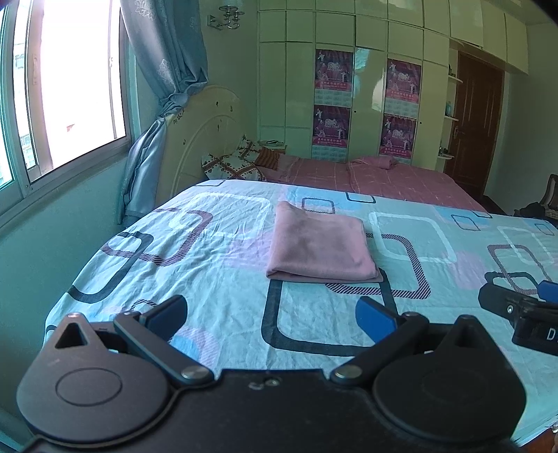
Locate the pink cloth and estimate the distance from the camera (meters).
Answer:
[319, 244], 0.550 meters

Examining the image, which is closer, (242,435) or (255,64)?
(242,435)

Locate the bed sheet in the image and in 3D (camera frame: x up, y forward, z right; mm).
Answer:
[216, 278], at (-85, 512, -113)

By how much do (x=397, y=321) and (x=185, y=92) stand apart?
1245 millimetres

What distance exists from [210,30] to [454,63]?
2.92 metres

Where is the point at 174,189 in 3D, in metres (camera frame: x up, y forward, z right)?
(0.227, 1.184, -0.475)

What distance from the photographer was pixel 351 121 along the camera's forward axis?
2.46 meters

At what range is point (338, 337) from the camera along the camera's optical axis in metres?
0.40

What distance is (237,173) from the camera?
1458 millimetres

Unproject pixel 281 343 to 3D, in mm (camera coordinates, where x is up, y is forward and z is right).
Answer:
(-172, 392, 13)

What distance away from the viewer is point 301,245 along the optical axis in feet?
1.77

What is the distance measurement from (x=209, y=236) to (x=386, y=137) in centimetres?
252.5

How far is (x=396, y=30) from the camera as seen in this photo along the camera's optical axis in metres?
1.78

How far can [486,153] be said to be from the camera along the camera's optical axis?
2.60m

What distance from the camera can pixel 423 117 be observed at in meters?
2.25

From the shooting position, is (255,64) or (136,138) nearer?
(136,138)

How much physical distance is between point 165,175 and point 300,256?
856 mm

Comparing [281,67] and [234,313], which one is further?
[281,67]

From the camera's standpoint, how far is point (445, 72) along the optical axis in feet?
6.20
